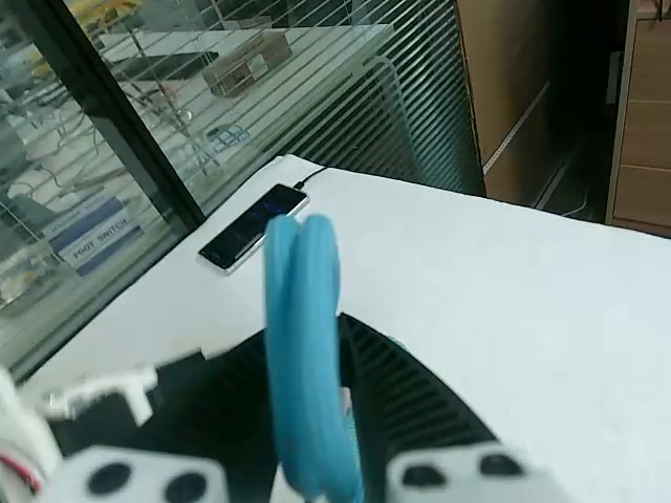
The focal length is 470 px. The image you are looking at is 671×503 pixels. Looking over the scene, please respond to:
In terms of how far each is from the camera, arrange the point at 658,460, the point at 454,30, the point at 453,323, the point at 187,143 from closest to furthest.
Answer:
the point at 658,460 → the point at 453,323 → the point at 187,143 → the point at 454,30

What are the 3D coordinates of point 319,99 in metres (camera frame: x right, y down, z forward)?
(-0.022, -0.266, 0.859)

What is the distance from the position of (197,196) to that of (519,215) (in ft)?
1.566

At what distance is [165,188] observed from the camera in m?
0.700

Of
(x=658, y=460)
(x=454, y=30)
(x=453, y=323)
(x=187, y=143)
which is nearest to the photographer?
(x=658, y=460)

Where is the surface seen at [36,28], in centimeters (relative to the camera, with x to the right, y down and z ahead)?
(-34.1, -25.1, 54.8)

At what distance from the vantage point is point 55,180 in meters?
0.622

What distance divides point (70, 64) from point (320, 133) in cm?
42.4

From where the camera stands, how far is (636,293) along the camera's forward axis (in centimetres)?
44.7

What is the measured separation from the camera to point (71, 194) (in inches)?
25.21

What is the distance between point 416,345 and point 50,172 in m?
0.507

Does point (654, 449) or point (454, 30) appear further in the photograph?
point (454, 30)

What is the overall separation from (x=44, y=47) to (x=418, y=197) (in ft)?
1.608

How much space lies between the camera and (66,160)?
0.623m

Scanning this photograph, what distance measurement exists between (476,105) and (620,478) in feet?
3.084

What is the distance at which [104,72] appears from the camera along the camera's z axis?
1.961 feet

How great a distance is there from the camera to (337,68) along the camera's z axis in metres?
0.862

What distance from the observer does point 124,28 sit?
615 mm

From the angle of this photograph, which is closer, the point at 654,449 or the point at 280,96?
the point at 654,449

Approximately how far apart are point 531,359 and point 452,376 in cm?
7.2

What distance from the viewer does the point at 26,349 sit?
65.9 cm

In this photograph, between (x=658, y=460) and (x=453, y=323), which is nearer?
(x=658, y=460)

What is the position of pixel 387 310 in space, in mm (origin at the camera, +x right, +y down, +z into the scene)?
(62, 72, 527)
